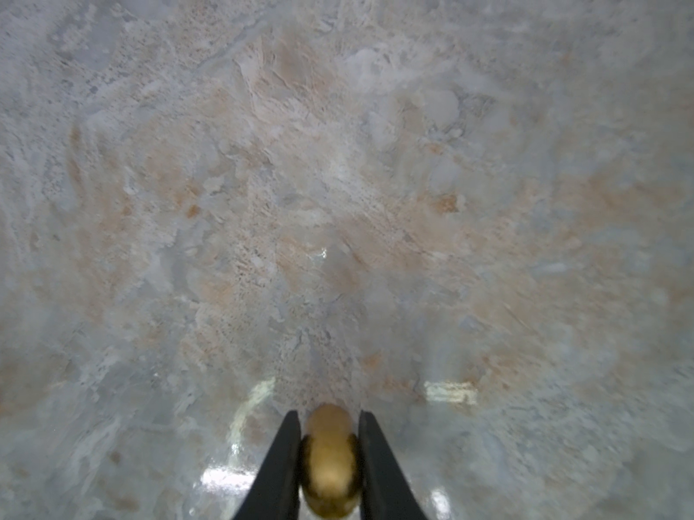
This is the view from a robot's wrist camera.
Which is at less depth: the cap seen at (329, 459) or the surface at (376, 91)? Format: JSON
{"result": "cap seen at (329, 459)"}

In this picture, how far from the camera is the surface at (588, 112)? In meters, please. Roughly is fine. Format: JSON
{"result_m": 0.11}

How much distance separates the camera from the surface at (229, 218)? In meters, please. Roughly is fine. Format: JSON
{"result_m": 0.11}

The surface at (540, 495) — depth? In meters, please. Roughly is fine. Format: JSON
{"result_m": 0.11}

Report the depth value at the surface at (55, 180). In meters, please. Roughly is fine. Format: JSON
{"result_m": 0.11}

